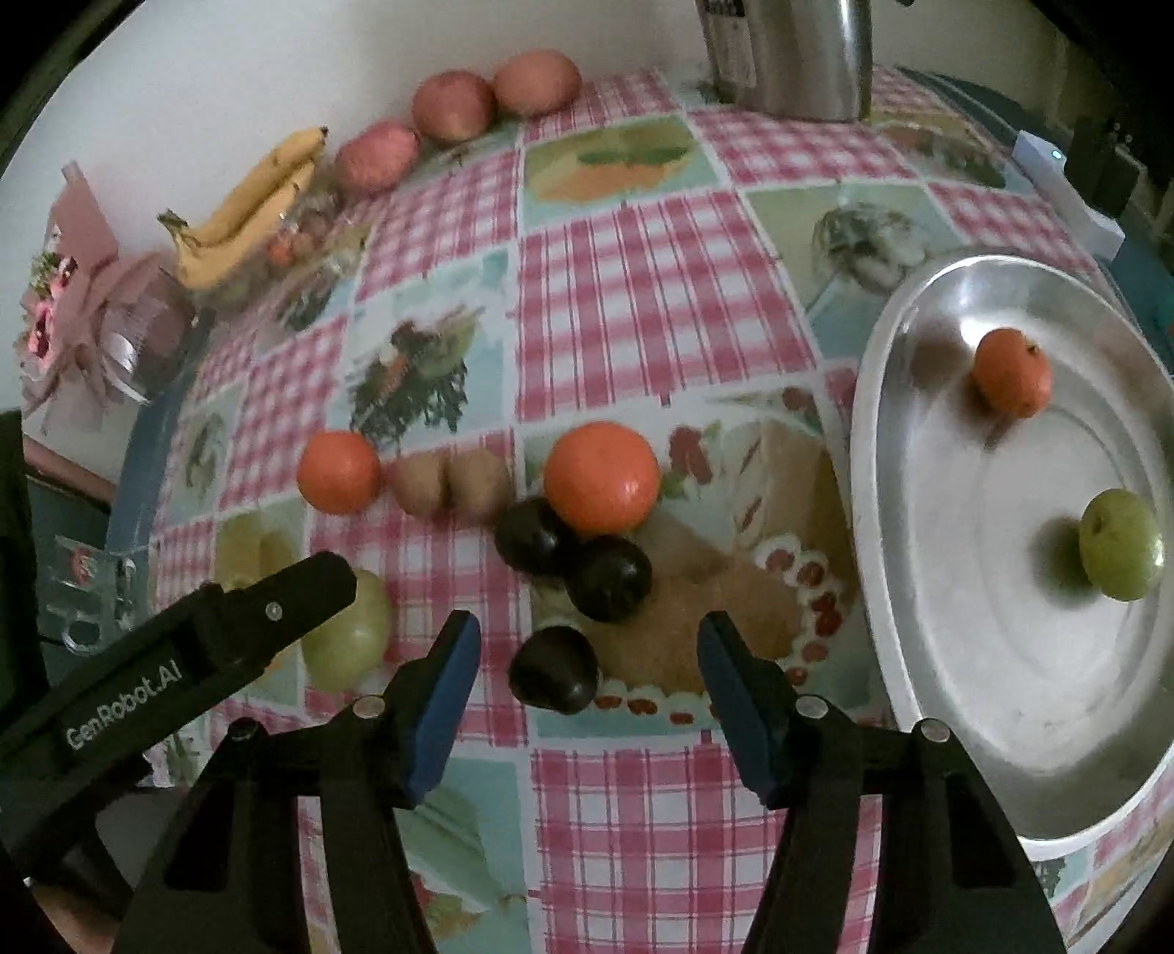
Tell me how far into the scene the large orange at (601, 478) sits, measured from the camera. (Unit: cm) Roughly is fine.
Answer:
It's 13 cm away.
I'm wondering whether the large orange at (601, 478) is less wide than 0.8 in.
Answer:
Nope.
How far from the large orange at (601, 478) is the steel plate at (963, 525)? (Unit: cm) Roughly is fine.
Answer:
That's roughly 13 cm.
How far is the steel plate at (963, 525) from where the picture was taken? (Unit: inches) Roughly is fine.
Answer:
About 5 in from the camera.
